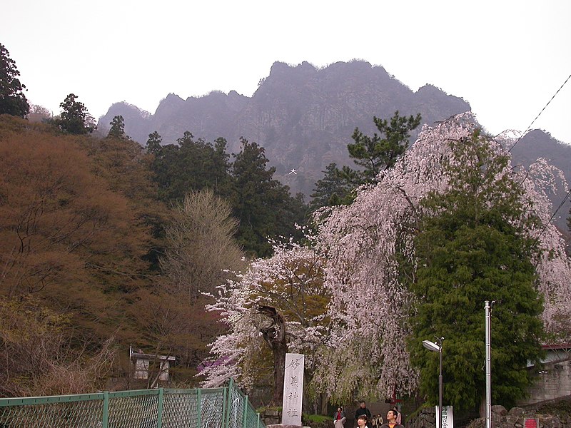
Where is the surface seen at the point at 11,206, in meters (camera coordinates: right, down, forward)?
(-12.70, -0.35, 27.88)

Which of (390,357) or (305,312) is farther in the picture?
(305,312)

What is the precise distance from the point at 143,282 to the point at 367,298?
67.7ft

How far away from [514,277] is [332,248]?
5628 mm

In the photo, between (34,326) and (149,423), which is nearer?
(149,423)

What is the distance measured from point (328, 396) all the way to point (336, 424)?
17.7 ft

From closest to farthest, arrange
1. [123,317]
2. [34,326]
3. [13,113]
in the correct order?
[34,326]
[123,317]
[13,113]

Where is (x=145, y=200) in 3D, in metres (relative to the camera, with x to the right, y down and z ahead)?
(-10.48, -0.99, 45.12)

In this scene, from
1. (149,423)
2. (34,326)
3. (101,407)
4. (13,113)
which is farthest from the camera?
(13,113)

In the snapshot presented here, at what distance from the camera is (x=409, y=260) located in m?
19.0

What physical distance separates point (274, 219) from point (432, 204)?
35320 mm

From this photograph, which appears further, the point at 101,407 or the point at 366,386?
the point at 366,386

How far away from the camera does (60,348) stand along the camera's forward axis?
2012 centimetres

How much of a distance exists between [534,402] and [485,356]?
3.71m

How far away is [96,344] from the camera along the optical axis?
30000 millimetres

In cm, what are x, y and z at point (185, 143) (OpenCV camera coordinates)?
(-980, -687, 5869)

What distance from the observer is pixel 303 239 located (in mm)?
38719

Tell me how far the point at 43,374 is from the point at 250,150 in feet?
147

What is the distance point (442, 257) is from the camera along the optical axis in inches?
700

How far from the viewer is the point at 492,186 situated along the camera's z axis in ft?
60.6

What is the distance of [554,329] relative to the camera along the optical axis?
24391 millimetres

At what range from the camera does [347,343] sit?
2139 centimetres

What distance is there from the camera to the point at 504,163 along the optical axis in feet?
61.5
